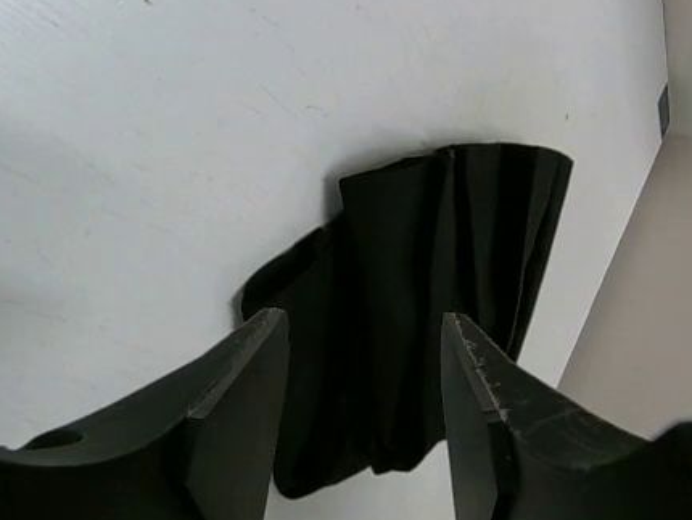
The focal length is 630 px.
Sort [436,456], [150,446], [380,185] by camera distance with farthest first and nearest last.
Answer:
[436,456] > [380,185] > [150,446]

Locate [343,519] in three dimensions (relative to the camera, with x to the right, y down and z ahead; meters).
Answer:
(-0.001, 0.199, 0.487)

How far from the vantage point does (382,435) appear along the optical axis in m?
0.427

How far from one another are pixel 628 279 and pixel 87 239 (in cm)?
84.9

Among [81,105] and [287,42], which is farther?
[287,42]

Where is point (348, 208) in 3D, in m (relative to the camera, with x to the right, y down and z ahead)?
(0.002, -0.028, 0.338)

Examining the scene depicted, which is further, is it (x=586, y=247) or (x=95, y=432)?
(x=586, y=247)

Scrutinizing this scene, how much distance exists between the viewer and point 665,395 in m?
0.843

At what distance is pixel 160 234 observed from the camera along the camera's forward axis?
26.3 centimetres

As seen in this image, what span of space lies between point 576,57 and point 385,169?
30.9cm

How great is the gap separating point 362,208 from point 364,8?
10.2cm

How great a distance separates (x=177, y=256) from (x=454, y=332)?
175 mm

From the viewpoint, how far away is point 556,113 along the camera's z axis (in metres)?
0.556

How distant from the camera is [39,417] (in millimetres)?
249

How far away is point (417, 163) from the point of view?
14.38 inches

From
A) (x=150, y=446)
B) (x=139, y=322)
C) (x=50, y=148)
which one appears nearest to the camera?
(x=150, y=446)

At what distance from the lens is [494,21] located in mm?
420

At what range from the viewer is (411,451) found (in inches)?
17.76

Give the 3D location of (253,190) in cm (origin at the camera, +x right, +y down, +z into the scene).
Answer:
(-4.2, -3.2, 29.6)

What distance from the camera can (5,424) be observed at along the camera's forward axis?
239 millimetres

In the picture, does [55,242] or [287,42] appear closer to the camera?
[55,242]

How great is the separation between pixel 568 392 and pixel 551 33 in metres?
0.579

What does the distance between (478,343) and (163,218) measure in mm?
179
